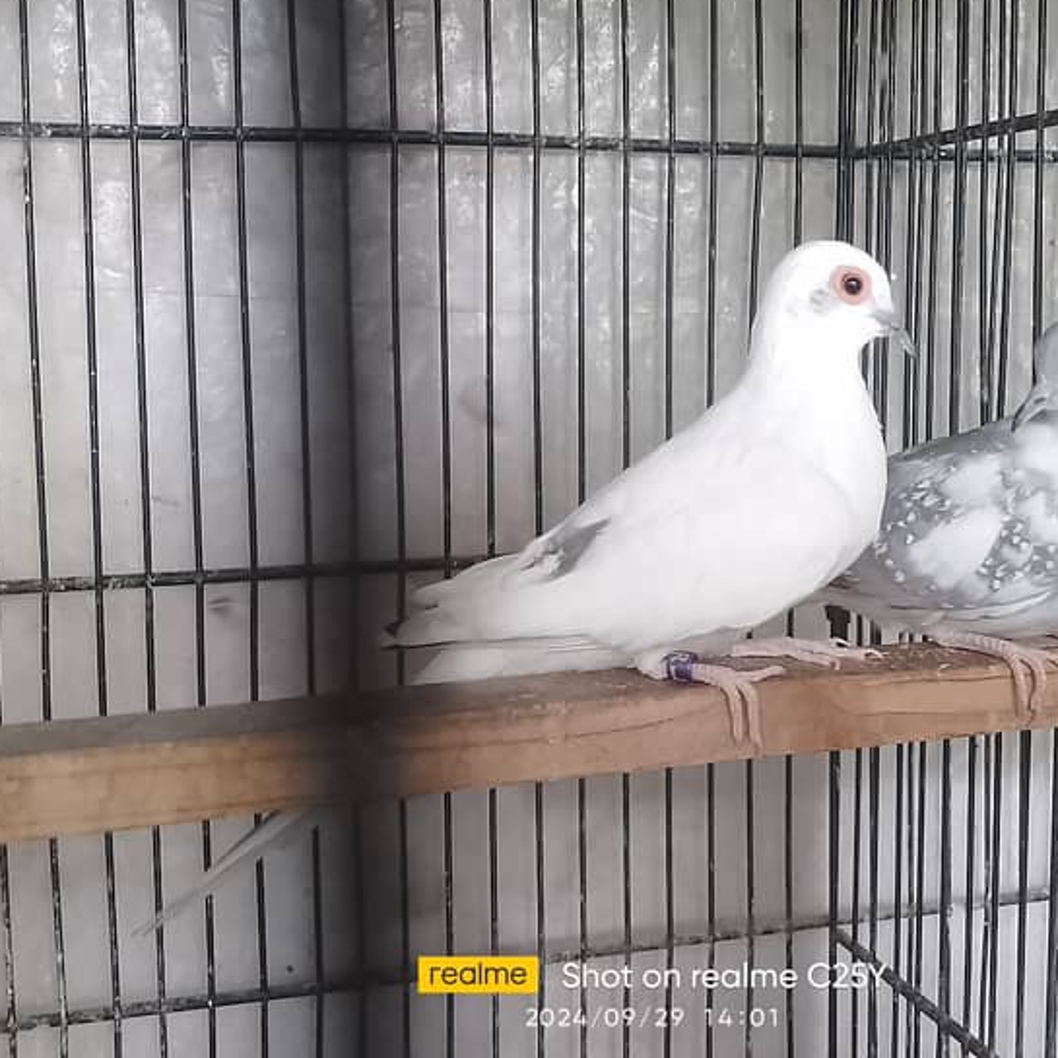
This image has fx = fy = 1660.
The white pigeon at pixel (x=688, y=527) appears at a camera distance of 327 millimetres.
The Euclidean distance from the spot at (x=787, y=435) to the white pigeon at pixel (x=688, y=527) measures 28 millimetres.
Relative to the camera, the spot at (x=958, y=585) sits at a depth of 360 millimetres.
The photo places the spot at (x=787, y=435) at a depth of 335 millimetres.
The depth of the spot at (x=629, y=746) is 327 millimetres.
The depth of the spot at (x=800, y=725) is 339 millimetres.
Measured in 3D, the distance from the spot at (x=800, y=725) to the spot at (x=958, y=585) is 50 millimetres.
